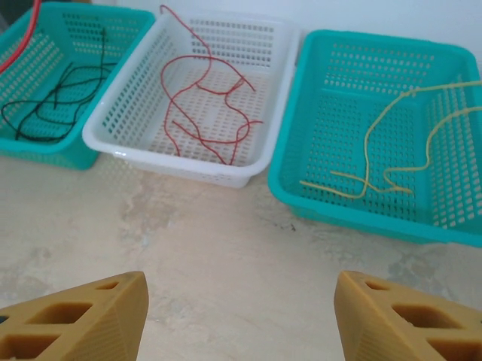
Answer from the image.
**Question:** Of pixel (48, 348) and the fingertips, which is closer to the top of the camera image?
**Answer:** the fingertips

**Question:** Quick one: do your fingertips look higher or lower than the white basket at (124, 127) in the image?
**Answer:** lower

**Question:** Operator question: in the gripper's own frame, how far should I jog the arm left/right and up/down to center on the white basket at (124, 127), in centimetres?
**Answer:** 18.8 to the left, 6.7 down

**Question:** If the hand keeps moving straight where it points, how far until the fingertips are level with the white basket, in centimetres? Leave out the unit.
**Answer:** 38.8

